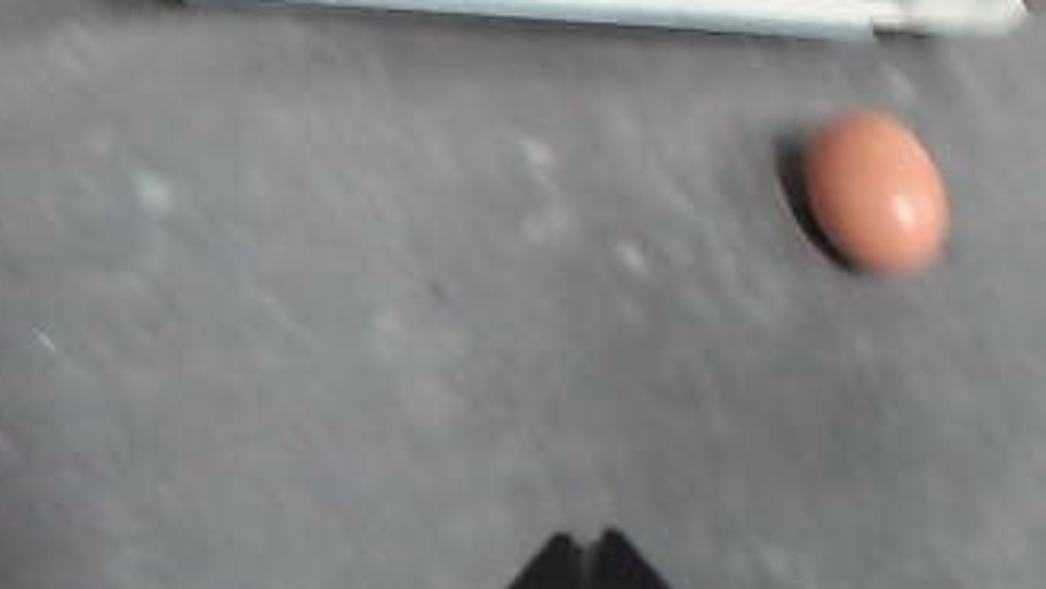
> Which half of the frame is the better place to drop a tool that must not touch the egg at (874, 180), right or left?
Left
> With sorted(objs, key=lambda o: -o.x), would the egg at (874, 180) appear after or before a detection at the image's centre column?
Before
